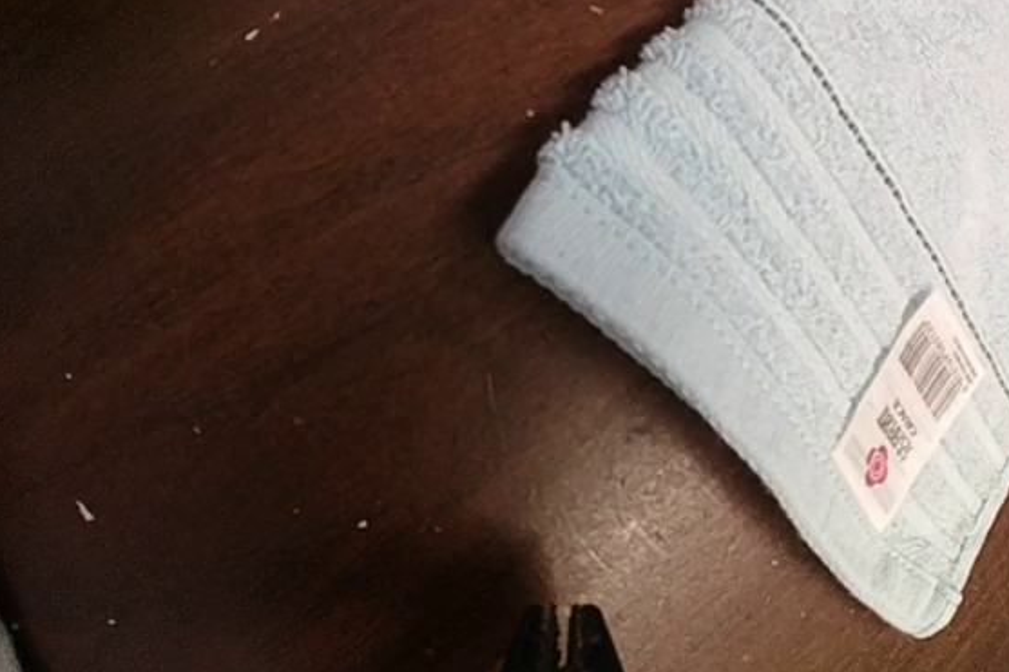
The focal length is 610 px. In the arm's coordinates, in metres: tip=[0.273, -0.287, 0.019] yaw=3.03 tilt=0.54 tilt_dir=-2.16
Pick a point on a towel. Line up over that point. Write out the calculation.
Towel: pixel (868, 138)
Where the gripper would land: (547, 612)
Gap right in the image ≈ 0.073 m
Gap up in the image ≈ 0.095 m
Image right, in the arm's axes = (cos(yaw), sin(yaw)) = (cos(3.03), sin(3.03)) = (-0.994, 0.111)
Image up, in the arm's axes = (-sin(yaw), cos(yaw)) = (-0.111, -0.994)
Move = gap right * image right + gap up * image up = 0.073 * (-0.994, 0.111) + 0.095 * (-0.111, -0.994) = (-0.083, -0.086) m
Target = tip + move = (0.273, -0.287) + (-0.083, -0.086) = (0.190, -0.373) m
Length of the move = sqrt((-0.083)^2 + (-0.086)^2) = 0.120 m
Lined up to begin with (within 0.02 m)? 0.120 >= 0.02, so no
